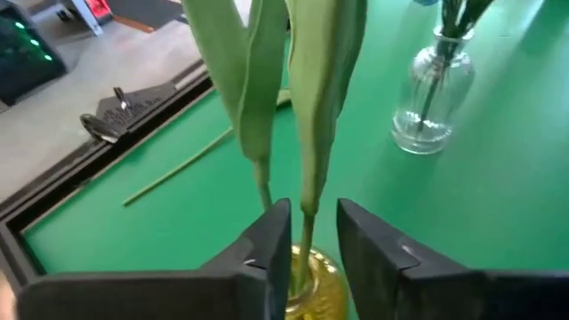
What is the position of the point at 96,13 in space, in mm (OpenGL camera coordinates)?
(-1701, 1328, -2536)

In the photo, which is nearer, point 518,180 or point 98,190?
point 518,180

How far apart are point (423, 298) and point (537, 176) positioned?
0.33 meters

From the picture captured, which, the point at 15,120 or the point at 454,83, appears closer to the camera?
the point at 454,83

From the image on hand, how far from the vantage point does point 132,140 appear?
383 mm

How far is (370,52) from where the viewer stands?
45.9cm

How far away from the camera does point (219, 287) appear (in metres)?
0.04

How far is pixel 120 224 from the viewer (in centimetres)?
31.0

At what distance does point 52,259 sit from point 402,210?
35.9 centimetres

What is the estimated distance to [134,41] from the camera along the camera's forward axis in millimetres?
2325

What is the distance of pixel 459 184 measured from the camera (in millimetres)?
296

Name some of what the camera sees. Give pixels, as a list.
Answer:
- stem [308,218]

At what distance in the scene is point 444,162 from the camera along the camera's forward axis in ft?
1.03

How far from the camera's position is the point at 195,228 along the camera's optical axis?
0.30 m

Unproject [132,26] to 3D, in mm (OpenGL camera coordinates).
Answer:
(-1354, 1190, -2483)

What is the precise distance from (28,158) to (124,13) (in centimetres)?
168.8

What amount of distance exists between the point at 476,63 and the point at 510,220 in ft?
0.84

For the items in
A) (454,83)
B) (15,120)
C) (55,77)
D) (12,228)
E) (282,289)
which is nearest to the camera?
(282,289)
